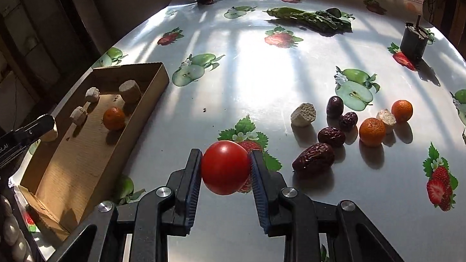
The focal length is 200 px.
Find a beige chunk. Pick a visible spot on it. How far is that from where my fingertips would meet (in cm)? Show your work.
Where the fingertips would meet: at (225, 157), depth ~ 12.9 cm
Beige chunk: at (304, 114), depth ~ 20.2 cm
Forward = object depth - fingertip depth = 20.2 - 12.9 = 7.3 cm
Right of the fingertips ~ 8.7 cm
Down from the fingertips ~ -2.5 cm
Distance = sqrt(forward**2 + right**2 + down**2) = sqrt(7.3**2 + 8.7**2 + (-2.5)**2) = 11.6 cm
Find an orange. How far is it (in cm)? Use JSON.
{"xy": [372, 130], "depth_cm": 16.5}
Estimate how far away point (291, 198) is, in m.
0.07
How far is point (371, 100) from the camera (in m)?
0.22
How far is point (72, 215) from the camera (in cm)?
17.6
